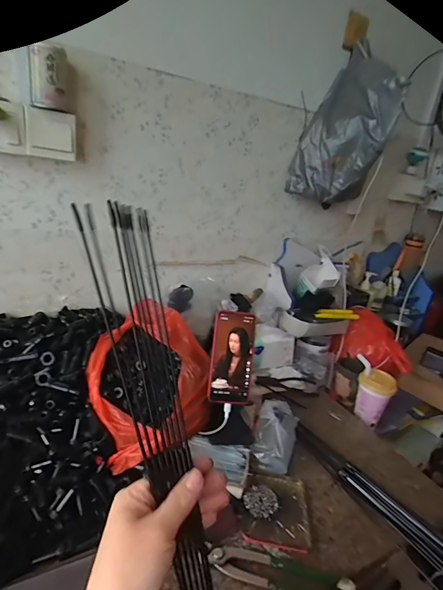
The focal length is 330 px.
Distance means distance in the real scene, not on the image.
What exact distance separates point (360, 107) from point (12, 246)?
0.883m

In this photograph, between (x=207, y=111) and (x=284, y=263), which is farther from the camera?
(x=284, y=263)

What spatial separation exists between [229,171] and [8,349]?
657mm

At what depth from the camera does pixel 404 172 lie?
1.114 m

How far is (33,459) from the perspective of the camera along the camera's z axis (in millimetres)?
474

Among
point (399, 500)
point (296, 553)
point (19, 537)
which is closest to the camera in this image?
point (19, 537)

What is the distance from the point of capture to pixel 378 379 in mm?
784

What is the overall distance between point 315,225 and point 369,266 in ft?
1.094

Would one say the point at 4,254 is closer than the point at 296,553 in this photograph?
No

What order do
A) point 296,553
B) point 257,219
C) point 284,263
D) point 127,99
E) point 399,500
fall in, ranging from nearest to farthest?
point 296,553, point 399,500, point 127,99, point 257,219, point 284,263

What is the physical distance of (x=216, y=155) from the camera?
33.05 inches

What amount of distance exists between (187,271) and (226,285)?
13.8cm

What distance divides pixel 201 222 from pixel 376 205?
0.647m

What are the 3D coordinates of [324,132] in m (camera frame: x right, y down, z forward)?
(0.267, -0.422, 0.860)

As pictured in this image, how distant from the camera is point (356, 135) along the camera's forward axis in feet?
2.674

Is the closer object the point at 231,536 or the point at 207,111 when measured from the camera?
the point at 231,536

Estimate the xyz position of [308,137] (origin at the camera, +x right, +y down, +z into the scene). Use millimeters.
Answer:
(237, -427, 895)

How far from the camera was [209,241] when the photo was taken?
92.4 cm

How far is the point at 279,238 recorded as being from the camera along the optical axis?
1.040 meters

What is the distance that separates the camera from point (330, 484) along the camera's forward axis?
58.2 centimetres

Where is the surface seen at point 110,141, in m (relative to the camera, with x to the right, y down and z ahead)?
(-0.242, -0.335, 0.723)

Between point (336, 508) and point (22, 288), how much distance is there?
0.763 meters

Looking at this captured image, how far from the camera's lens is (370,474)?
622mm
